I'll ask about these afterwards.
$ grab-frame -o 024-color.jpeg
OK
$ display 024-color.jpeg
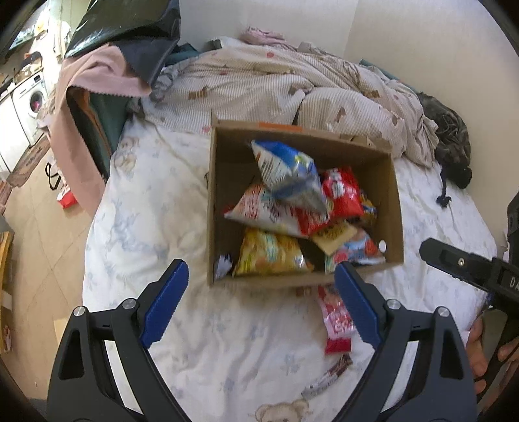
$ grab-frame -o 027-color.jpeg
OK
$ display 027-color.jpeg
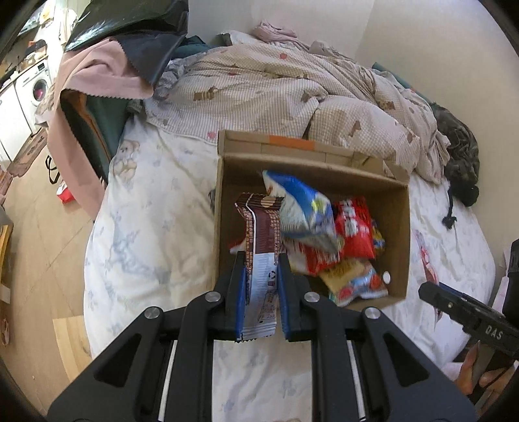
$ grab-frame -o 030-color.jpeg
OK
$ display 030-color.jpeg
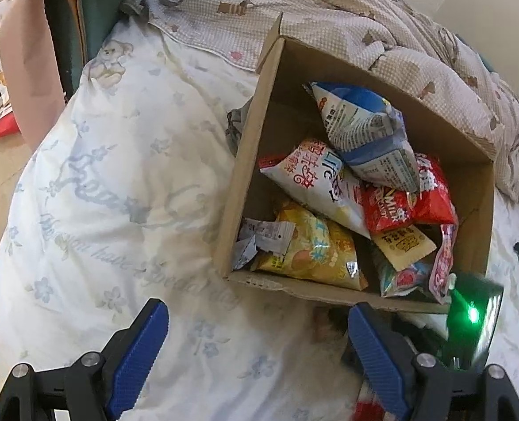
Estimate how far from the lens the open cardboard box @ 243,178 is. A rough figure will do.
roughly 170 mm
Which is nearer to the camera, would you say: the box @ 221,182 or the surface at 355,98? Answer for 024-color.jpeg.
the box @ 221,182
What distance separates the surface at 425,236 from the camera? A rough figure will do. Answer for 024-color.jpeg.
roughly 352 mm
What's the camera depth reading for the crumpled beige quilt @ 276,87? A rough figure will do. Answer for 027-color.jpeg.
roughly 470 mm
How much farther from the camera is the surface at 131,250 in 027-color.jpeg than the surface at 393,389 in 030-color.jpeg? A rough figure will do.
212 mm
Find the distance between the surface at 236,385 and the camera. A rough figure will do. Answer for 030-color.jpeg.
roughly 192 mm
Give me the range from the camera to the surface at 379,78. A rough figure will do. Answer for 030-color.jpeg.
roughly 195 mm
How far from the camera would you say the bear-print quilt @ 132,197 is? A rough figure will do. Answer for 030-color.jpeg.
roughly 251 mm
